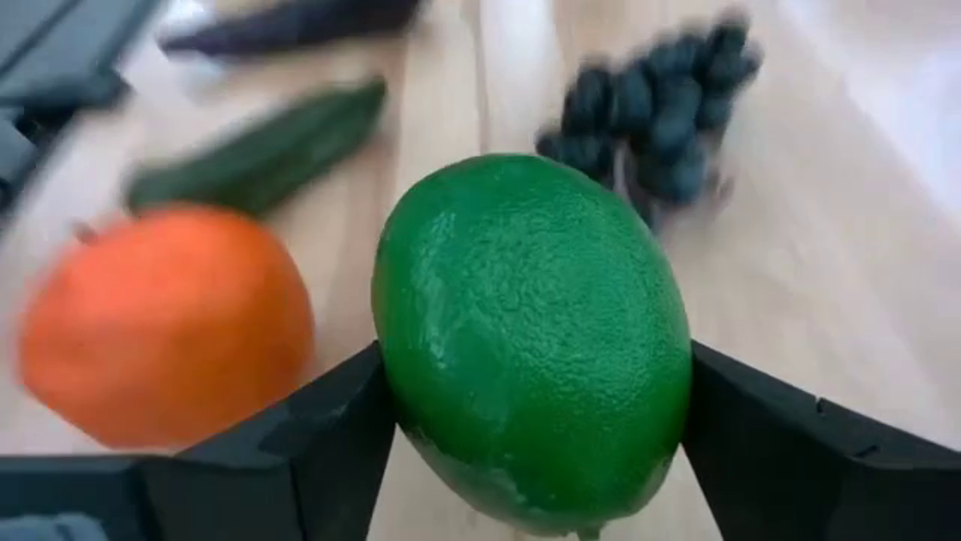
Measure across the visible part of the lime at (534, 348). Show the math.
Real size: about 5.8 cm
Endpoints: (387, 381), (685, 315)
Size in pixels = sqrt((685 - 387)^2 + (381 - 315)^2) = 305 px
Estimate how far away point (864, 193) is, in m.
0.210
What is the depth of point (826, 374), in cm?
16.4
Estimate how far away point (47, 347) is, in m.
0.120
